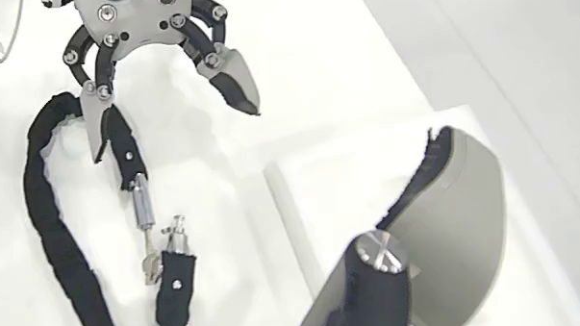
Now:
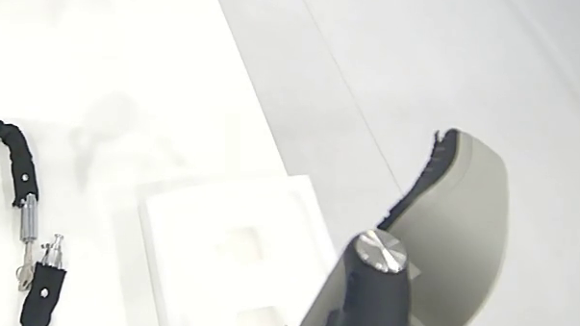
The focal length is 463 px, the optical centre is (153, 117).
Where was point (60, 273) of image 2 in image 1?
[189, 260]
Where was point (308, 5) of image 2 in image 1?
out of view
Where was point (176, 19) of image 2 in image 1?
out of view
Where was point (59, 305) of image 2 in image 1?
[195, 296]
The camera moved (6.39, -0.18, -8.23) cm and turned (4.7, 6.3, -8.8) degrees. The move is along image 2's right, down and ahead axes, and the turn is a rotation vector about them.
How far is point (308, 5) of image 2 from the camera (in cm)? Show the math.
Match in image 1: out of view, so can't triangulate
Estimated depth ≈ 162.1 cm
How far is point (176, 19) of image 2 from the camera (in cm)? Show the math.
Match in image 1: out of view, so can't triangulate
Estimated depth ≈ 67.6 cm
